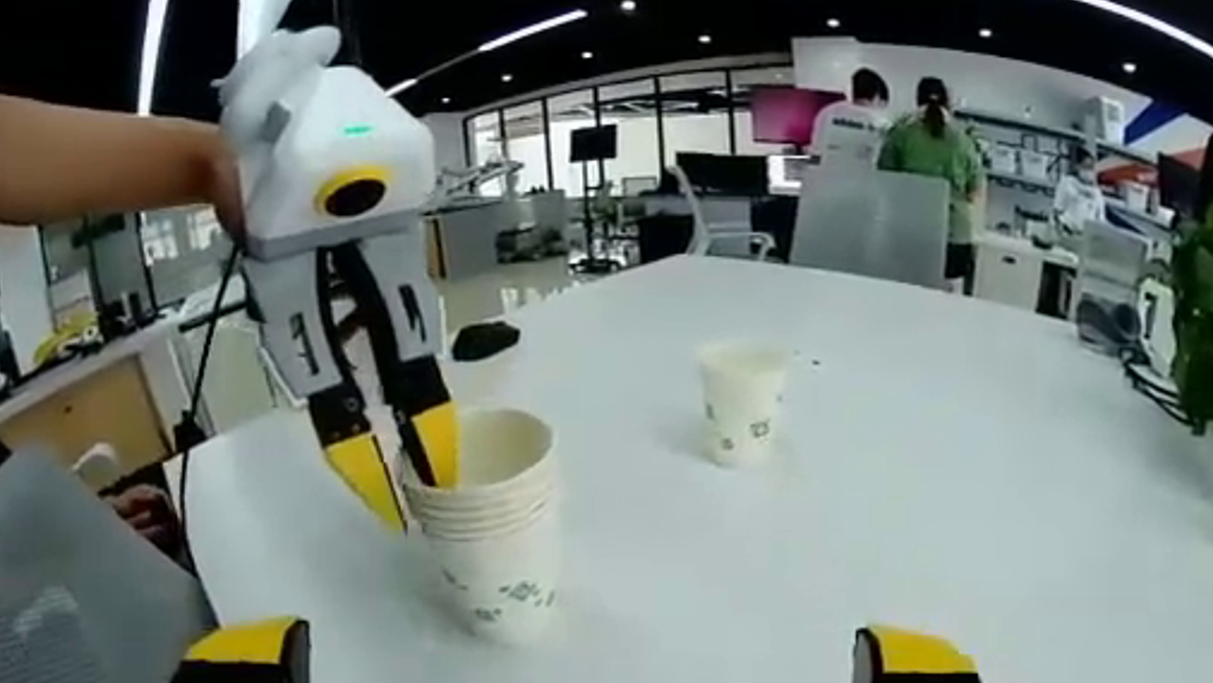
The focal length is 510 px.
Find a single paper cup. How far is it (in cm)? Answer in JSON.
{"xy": [741, 399], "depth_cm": 34.6}
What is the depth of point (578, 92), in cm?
523.8
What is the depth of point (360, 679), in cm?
21.9
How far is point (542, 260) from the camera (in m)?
5.58
